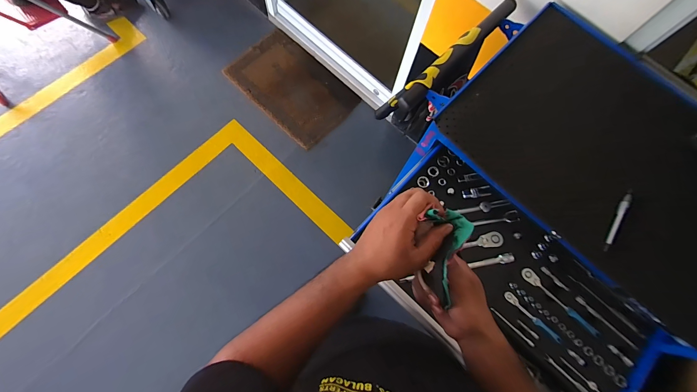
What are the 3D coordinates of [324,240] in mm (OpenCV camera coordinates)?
(-123, 230, 1555)

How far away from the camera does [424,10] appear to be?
1036 mm

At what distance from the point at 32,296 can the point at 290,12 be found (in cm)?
195.3

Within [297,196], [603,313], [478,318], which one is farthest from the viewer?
[297,196]

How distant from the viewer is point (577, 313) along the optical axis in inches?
25.70

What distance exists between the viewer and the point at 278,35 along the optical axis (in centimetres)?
181.8

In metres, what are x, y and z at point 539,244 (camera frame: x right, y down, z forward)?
(0.433, 0.110, 0.683)

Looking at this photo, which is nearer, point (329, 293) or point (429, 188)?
point (329, 293)

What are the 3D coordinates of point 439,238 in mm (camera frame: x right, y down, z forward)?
(111, 52, 371)

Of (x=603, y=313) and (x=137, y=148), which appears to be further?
(x=137, y=148)

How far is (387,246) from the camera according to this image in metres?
0.363

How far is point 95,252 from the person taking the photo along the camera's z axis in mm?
1539

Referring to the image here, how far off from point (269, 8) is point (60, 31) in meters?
1.282

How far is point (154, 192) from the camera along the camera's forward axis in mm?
1593

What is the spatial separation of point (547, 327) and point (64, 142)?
224.9 cm

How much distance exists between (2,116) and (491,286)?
2466 millimetres

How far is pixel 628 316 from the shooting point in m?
0.665

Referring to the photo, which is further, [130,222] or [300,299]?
[130,222]

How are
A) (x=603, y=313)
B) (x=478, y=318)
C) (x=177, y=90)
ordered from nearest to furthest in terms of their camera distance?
1. (x=478, y=318)
2. (x=603, y=313)
3. (x=177, y=90)

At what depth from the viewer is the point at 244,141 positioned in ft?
5.307

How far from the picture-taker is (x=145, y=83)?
174.4cm

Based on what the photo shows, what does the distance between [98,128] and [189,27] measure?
0.792 metres

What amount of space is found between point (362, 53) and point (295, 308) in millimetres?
1709
